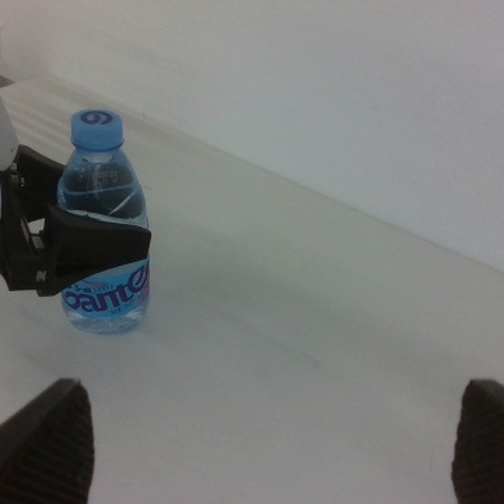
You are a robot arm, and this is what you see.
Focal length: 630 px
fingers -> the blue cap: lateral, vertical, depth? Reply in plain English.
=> Shift 96 millimetres to the left, 9 millimetres up and 281 millimetres forward.
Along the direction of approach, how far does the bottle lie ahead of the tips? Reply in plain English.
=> Roughly 287 millimetres.
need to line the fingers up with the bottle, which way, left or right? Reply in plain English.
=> That's left.
